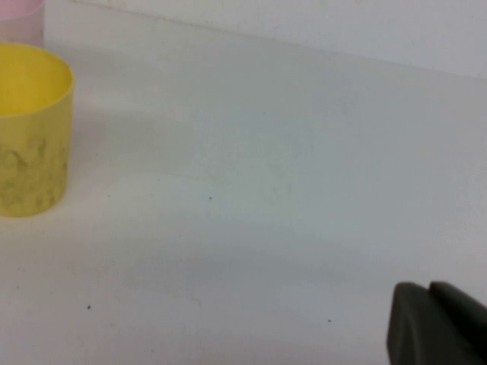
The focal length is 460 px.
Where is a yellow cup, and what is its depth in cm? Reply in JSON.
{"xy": [36, 79], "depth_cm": 28.9}
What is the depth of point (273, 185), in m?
0.364
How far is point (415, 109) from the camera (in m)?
0.503
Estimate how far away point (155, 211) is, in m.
0.318
